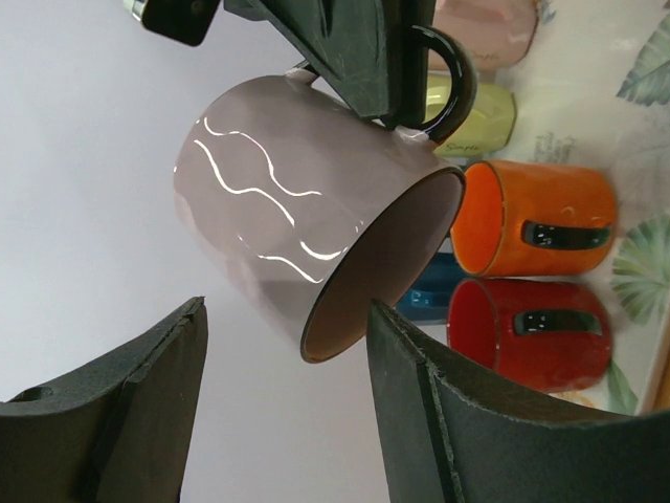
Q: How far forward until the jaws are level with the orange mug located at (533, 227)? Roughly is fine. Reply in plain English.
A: Along the tool axis, the orange mug located at (533, 227) sits beyond the tool tip by 11 cm.
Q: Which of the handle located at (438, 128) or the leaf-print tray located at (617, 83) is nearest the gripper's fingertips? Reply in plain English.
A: Comparing distances from the fingertips to the handle located at (438, 128) and to the leaf-print tray, the shorter one belongs to the handle.
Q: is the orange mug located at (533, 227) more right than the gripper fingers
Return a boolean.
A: true
